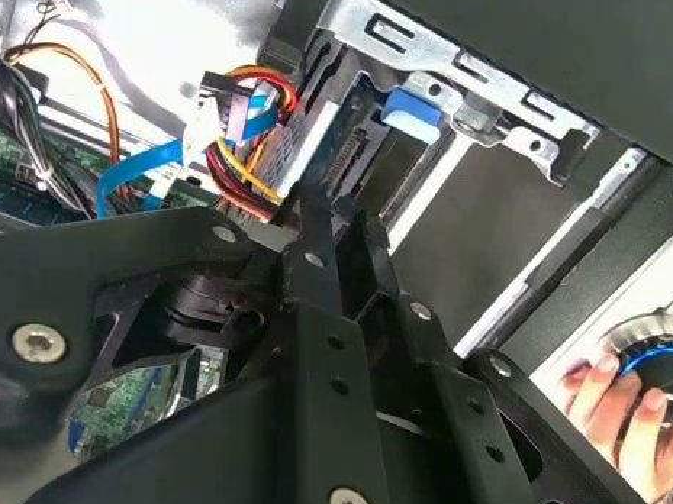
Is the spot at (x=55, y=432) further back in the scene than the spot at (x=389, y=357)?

no

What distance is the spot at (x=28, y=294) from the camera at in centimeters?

roughly 7.1 cm

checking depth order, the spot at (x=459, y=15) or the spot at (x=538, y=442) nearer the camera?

the spot at (x=538, y=442)

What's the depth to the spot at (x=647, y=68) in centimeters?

roughly 15.0 cm

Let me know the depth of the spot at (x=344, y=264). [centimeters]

roughly 14.8 cm

